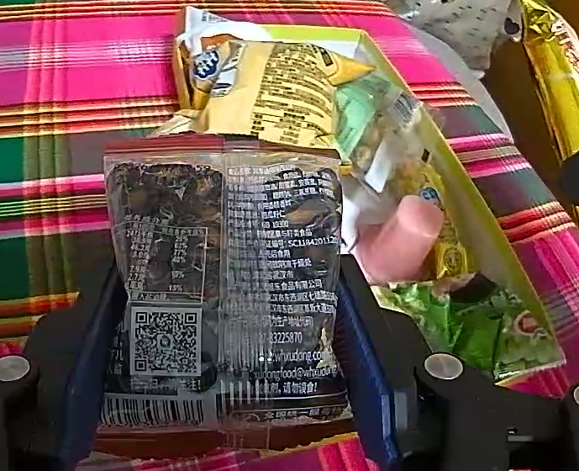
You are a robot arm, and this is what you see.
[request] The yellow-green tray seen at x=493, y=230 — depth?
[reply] 277mm
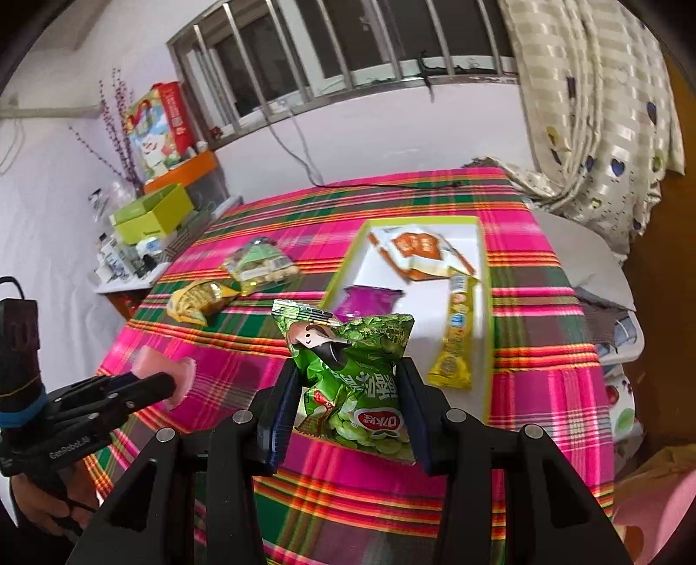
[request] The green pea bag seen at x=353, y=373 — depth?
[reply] 97mm
